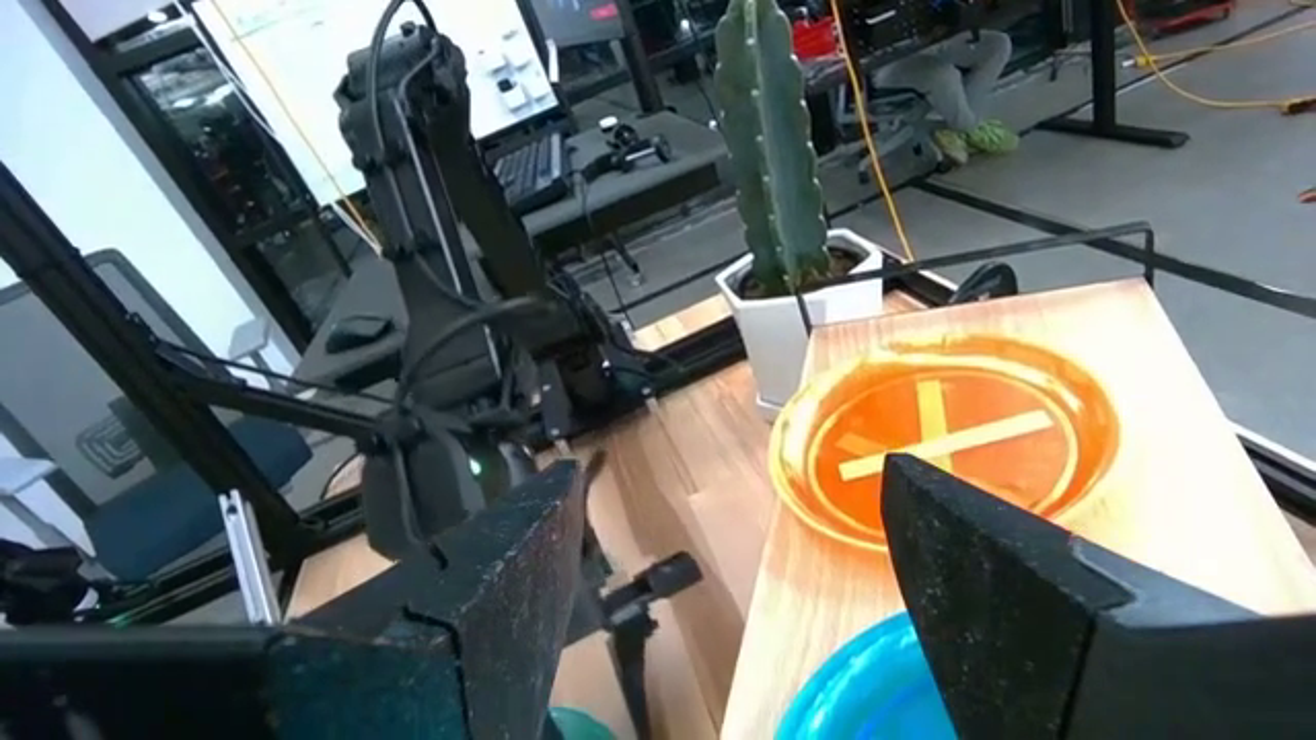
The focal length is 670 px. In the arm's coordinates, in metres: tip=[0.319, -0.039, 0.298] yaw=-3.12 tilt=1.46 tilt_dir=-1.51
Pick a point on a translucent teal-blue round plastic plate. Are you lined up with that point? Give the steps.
Translucent teal-blue round plastic plate: at (870, 697)
Where the gripper would land if lowered vertically: below the picture
Gap right in the picture ≈ 0.008 m
Gap up in the picture ≈ 0.060 m
Picture right, in the arm's axes = (cos(yaw), sin(yaw)) = (cos(-3.12), sin(-3.12)) = (-1.000, -0.022)
Picture up, in the arm's axes = (-sin(yaw), cos(yaw)) = (0.022, -1.000)
Move = gap right × picture right + gap up × picture up = 0.008 × (-1.000, -0.022) + 0.060 × (0.022, -1.000) = (-0.007, -0.060) m
Target = tip + move = (0.319, -0.039) + (-0.007, -0.060) = (0.312, -0.099) m
Length of the move = √((-0.007)² + (-0.060)²) = 0.060 m
Lined up (within 0.02 m)? 0.060 ≥ 0.02, so no
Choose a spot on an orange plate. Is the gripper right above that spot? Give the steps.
Orange plate: at (975, 401)
Where the gripper would land if lowered vertically: below the picture
Gap right in the picture ≈ 0.103 m
Gap up in the picture ≈ 0.210 m
Picture right, in the arm's axes = (cos(yaw), sin(yaw)) = (cos(-3.12), sin(-3.12)) = (-1.000, -0.022)
Picture up, in the arm's axes = (-sin(yaw), cos(yaw)) = (0.022, -1.000)
Move = gap right × picture right + gap up × picture up = 0.103 × (-1.000, -0.022) + 0.210 × (0.022, -1.000) = (-0.098, -0.212) m
Target = tip + move = (0.319, -0.039) + (-0.098, -0.212) = (0.221, -0.251) m
Length of the move = √((-0.098)² + (-0.212)²) = 0.234 m
Lined up (within 0.02 m)? 0.234 ≥ 0.02, so no
